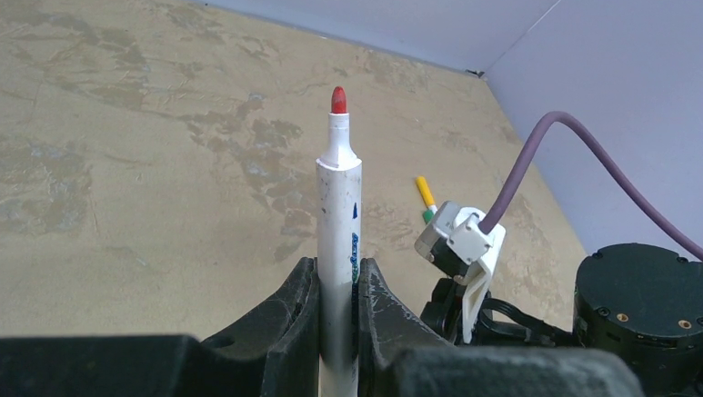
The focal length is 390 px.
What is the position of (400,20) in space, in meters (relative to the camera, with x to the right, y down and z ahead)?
(0.083, -0.301, 0.659)

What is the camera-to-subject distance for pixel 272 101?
45.7 centimetres

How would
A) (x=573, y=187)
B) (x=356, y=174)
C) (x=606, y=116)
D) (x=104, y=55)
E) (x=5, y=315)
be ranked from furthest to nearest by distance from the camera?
(x=573, y=187) → (x=606, y=116) → (x=104, y=55) → (x=5, y=315) → (x=356, y=174)

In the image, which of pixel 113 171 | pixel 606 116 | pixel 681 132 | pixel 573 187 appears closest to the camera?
pixel 113 171

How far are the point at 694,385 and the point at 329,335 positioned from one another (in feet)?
0.624

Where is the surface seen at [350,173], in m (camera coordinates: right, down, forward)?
(0.000, -0.007, 0.105)

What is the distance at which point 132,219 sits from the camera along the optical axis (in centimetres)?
30.7

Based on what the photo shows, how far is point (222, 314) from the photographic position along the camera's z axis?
0.998ft

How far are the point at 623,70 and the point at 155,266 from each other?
76.3cm

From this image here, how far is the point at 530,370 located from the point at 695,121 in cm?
76.1

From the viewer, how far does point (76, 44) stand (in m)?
0.361

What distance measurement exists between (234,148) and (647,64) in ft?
2.205

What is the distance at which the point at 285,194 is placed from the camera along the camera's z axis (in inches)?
15.58

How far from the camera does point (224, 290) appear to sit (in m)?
0.315

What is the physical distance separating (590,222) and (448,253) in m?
0.604

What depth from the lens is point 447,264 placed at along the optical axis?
0.759 feet

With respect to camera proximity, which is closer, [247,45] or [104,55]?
[104,55]

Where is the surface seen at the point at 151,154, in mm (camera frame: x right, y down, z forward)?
(-173, -38, 343)

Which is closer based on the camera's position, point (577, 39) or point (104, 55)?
point (104, 55)

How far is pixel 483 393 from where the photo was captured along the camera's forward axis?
0.031m

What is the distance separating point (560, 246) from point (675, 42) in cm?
36.7

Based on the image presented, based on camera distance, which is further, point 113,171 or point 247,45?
point 247,45

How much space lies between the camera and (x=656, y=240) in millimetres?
618
